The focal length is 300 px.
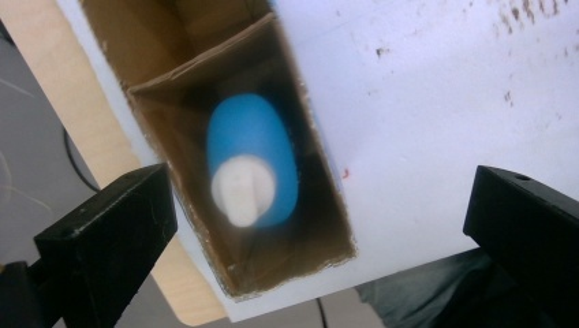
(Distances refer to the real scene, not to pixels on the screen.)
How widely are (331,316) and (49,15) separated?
3.926ft

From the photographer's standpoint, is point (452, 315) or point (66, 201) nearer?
point (452, 315)

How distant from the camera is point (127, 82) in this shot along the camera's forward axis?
185 millimetres

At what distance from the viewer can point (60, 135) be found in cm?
112.5

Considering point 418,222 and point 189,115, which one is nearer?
point 189,115

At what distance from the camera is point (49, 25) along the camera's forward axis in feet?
1.12

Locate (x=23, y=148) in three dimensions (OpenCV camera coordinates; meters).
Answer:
(-1.044, -0.063, 1.154)

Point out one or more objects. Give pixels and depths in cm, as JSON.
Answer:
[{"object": "white cap", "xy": [251, 164], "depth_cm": 15.0}]

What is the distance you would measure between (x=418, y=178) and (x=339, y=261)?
195 mm

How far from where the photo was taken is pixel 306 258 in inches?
8.15

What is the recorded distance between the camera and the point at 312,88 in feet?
1.07

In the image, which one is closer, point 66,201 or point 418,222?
point 418,222

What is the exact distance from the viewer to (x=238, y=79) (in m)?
0.32

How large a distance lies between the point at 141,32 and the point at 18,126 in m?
1.31

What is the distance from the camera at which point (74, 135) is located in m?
0.38

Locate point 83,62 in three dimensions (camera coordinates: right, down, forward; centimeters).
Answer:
(-24.5, -12.2, 35.0)

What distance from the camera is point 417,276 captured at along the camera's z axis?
18.58 inches

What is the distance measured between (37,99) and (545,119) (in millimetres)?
1463
